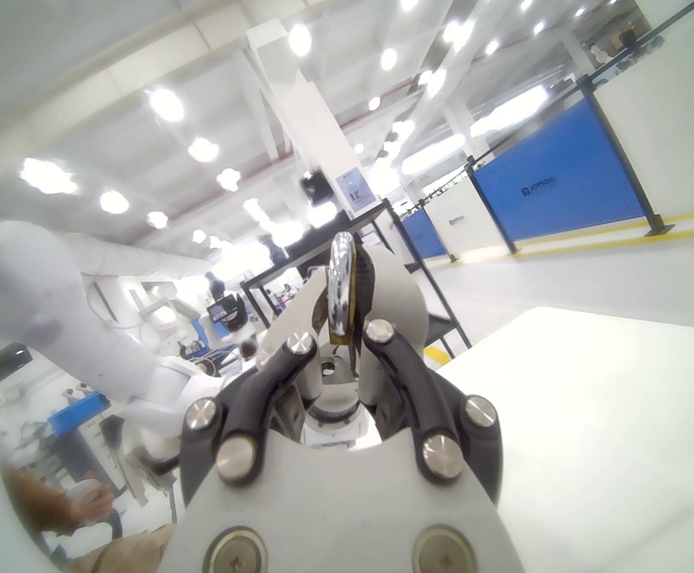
which one is more distant point column 326, row 48 or point column 479, row 33
point column 479, row 33
Can you tell how far point column 378, row 178 is from the camera (m)? Just the number.
5.86
Which has more distance from the camera: point column 272, row 156 or point column 647, row 319?
point column 272, row 156
What distance separates point column 522, row 76 from the camera (m)? Just the number.
5.12
What's the depth to point column 450, row 262 (m)? Just the number.
4.27
